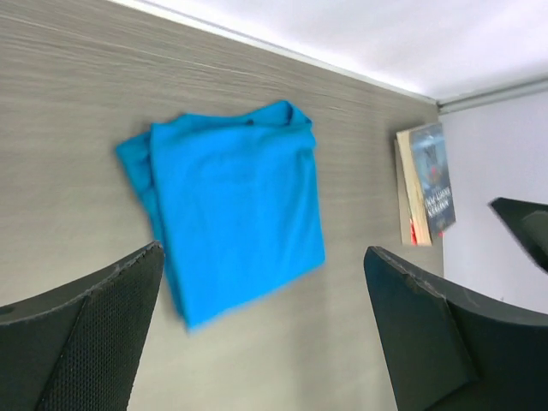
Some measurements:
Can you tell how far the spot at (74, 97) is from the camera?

Maybe 30.3 centimeters.

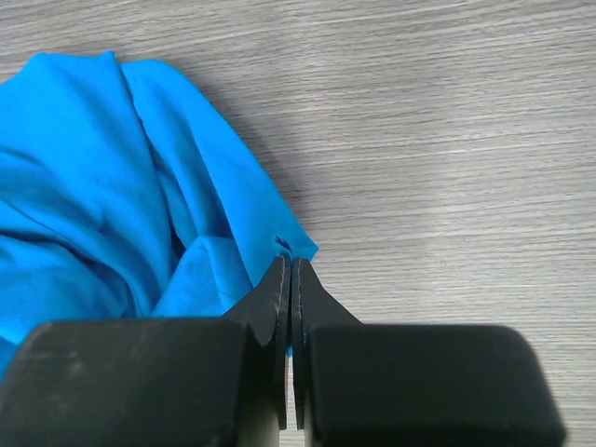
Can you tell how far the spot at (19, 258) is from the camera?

Maybe 18.5 centimeters.

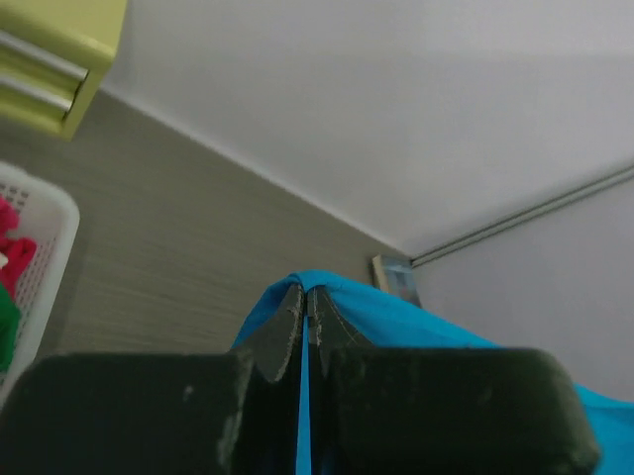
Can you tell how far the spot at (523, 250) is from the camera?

Maybe 96.1 centimeters.

